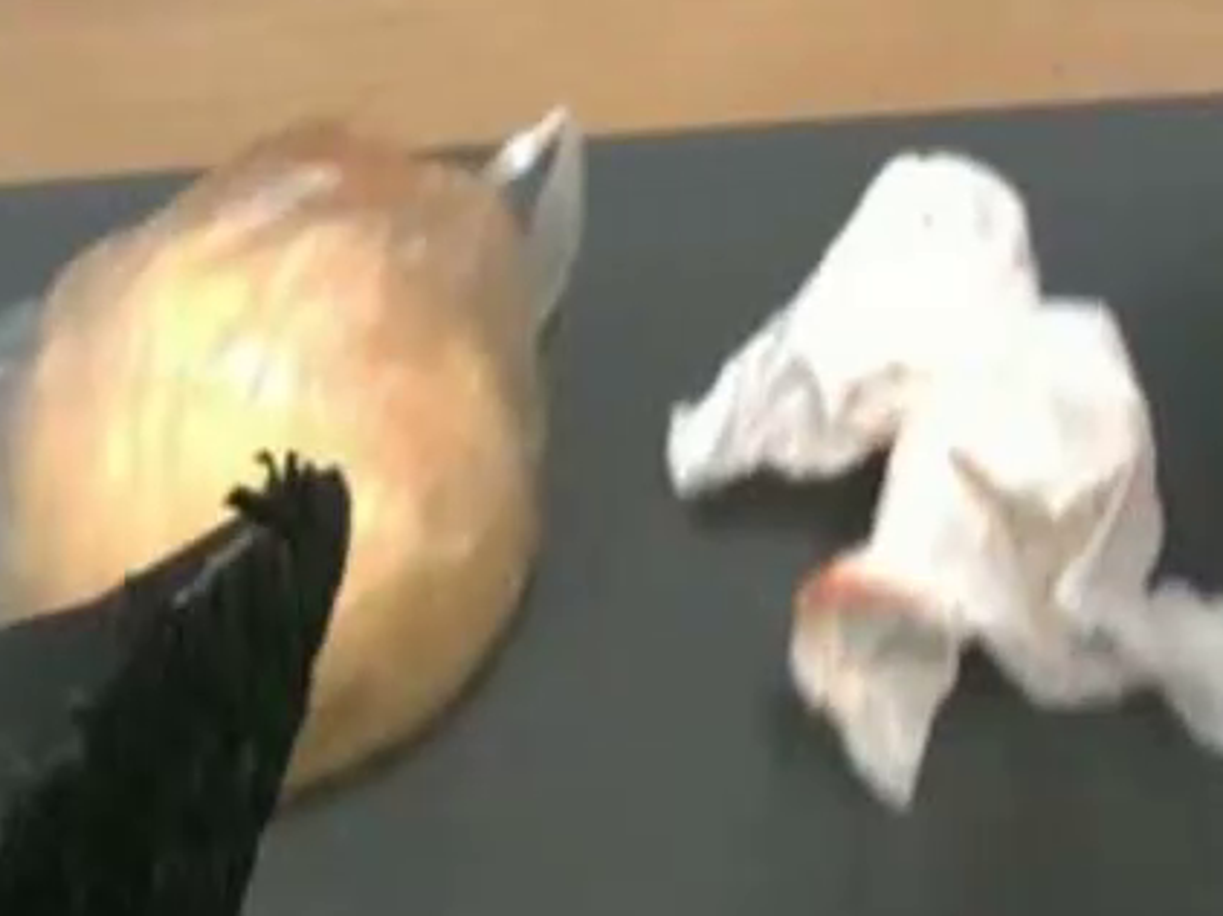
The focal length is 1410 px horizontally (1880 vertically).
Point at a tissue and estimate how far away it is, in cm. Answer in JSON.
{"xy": [1018, 534], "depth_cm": 21.1}
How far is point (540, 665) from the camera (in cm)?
22.8
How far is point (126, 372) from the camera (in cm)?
19.8
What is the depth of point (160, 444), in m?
0.195
